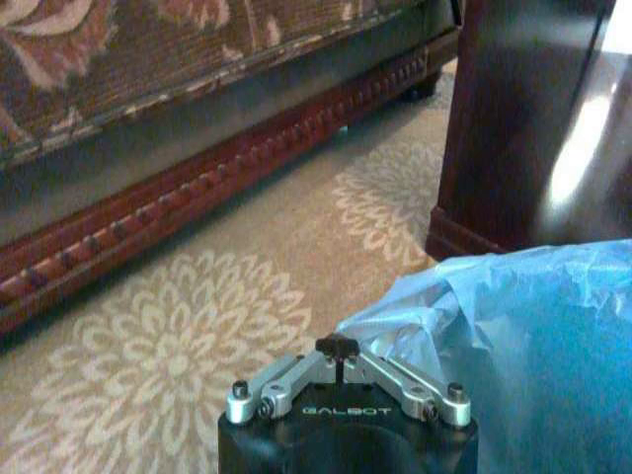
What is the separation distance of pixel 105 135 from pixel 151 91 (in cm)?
10.6

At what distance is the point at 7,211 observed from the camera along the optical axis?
1.405 feet

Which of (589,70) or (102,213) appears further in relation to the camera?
(102,213)

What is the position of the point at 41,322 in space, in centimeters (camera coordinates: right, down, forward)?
(-49.3, 10.8, 56.6)

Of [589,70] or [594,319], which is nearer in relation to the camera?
[594,319]

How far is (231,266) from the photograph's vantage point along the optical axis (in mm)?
647

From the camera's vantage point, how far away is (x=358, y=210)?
0.754 metres

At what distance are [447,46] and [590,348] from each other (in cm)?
111.3

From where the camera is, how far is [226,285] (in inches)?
24.13

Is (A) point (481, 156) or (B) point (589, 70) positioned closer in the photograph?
(B) point (589, 70)

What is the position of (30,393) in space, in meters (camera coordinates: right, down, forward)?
(-0.438, 0.172, 0.483)

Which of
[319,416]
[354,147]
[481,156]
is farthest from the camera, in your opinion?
[354,147]

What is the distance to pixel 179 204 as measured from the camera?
0.592 metres

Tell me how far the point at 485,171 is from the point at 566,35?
170 millimetres

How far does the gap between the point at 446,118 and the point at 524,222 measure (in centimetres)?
64.0

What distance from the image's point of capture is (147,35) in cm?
41.7

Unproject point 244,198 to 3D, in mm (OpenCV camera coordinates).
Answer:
(-189, -78, 797)

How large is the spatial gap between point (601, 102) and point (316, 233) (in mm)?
486

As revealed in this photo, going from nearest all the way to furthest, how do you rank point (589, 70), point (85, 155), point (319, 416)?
1. point (319, 416)
2. point (589, 70)
3. point (85, 155)

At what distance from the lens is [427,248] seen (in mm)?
644

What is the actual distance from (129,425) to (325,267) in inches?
14.53

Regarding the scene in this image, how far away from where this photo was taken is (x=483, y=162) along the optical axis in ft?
1.722

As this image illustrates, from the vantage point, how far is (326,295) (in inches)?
23.25
